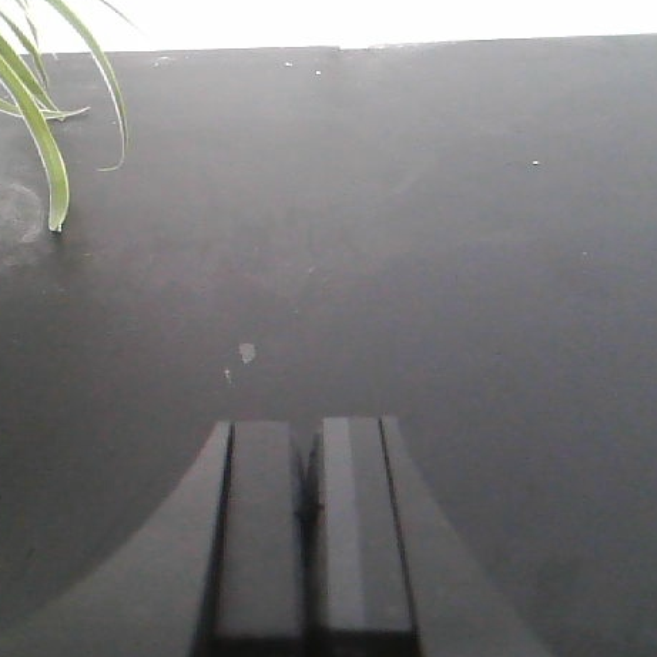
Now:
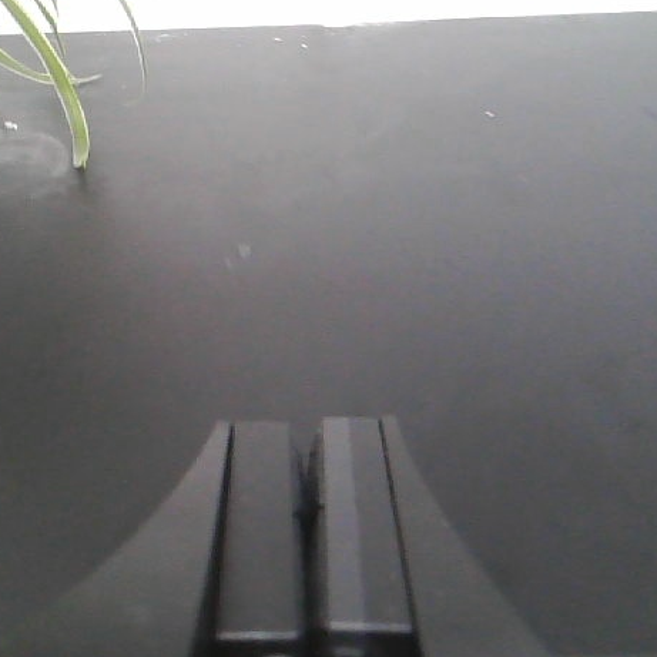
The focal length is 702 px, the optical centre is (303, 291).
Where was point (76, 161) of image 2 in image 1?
[52, 223]
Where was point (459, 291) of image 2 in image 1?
[523, 421]
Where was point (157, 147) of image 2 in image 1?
[149, 202]
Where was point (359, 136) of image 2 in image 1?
[385, 189]
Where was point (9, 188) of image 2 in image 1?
out of view
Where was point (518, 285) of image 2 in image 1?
[597, 413]
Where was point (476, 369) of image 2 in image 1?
[558, 553]
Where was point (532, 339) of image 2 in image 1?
[627, 504]
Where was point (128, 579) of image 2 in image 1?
on the gripper
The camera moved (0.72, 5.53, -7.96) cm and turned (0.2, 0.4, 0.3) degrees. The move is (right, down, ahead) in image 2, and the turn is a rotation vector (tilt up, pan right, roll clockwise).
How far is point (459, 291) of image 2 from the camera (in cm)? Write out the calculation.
In image 1: (523, 421)
Lens distortion: small
Corrected for the turn = (523, 421) rotated by (-0.2, -0.4, -0.3) degrees = (518, 422)
Disparity in y = 422 − 291 = 131 px
Pixels from centre = 422 − 291 = 131 px
Depth = (focal length × move down − pixels from centre × move ahead) ÷ disparity = (702 × 5.53 − 131 × (-7.96)) ÷ 131 = (3882.06 − (-1042.76)) ÷ 131 = 4924.82 ÷ 131 = 37.6 cm
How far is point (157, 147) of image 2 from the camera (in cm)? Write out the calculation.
In image 1: (149, 202)
Lens distortion: small
Corrected for the turn = (149, 202) rotated by (-0.2, -0.4, -0.3) degrees = (143, 205)
Disparity in y = 205 − 147 = 58 px
Pixels from centre = 205 − 291 = -86 px
Depth = (focal length × move down − pixels from centre × move ahead) ÷ disparity = (702 × 5.53 − (-86) × (-7.96)) ÷ 58 = (3882.06 − 684.56) ÷ 58 = 3197.5 ÷ 58 = 55.1 cm
